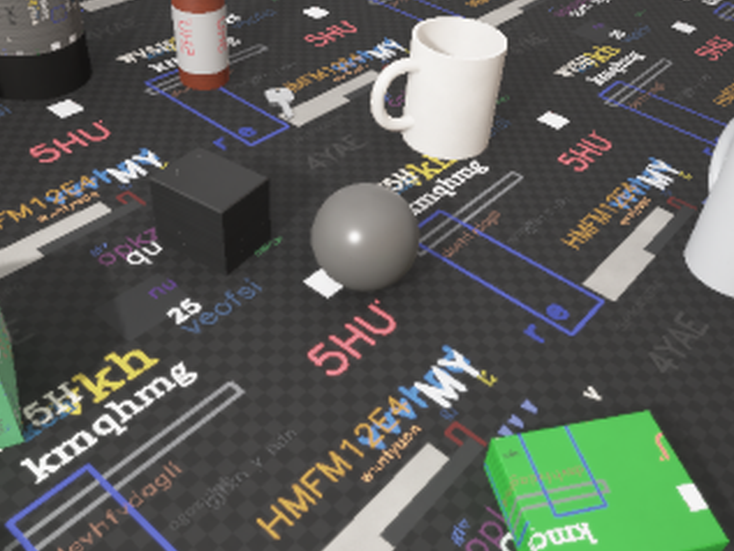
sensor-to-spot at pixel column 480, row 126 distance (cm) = 58
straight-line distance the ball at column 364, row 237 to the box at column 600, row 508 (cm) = 19
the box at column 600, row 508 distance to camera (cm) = 35
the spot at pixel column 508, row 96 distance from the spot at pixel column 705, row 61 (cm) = 24
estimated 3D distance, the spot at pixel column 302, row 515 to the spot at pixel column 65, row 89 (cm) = 43
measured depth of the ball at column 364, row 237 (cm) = 43
